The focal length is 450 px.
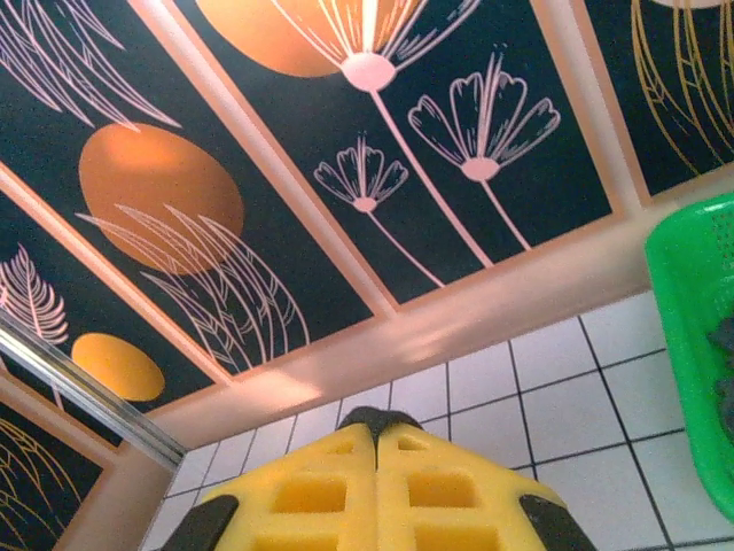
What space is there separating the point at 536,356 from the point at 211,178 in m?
0.489

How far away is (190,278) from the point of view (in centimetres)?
69.1

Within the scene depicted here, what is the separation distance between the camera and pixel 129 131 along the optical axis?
563 mm

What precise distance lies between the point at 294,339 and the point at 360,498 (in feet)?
2.269

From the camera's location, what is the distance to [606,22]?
0.441m

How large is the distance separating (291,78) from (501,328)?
1.436 ft

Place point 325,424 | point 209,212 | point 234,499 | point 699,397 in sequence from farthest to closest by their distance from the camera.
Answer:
point 325,424 > point 209,212 > point 699,397 > point 234,499

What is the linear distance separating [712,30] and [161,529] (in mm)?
1036

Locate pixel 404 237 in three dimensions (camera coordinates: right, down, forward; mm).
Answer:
(50, -58, 607)

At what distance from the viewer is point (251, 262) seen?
2.166 feet

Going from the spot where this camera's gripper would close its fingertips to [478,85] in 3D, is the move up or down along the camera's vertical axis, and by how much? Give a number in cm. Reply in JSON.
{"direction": "up", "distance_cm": 24.5}

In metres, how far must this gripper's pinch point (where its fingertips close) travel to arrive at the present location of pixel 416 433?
0.014

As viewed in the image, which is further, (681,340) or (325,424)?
(325,424)

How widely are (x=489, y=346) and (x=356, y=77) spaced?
41.4cm

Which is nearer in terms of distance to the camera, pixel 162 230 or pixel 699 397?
pixel 699 397

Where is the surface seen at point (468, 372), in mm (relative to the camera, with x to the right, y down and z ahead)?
(147, 133, 655)

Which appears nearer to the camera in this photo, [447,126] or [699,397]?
[699,397]

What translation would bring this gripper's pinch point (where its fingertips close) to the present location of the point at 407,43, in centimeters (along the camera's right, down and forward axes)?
(4.1, -28.2, 37.8)

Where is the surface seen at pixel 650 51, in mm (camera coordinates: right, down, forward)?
(286, -230, 451)

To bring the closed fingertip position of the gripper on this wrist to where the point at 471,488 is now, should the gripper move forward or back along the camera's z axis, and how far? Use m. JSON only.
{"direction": "back", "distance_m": 0.025}

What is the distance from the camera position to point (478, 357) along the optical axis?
2.177ft

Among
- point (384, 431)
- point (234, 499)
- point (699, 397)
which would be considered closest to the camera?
point (234, 499)

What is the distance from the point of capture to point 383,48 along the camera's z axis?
0.477 meters

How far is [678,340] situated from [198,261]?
598 mm

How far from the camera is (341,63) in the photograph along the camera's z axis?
49.0cm

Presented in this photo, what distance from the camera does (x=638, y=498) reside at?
0.416m

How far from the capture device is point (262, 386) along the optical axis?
81.2 cm
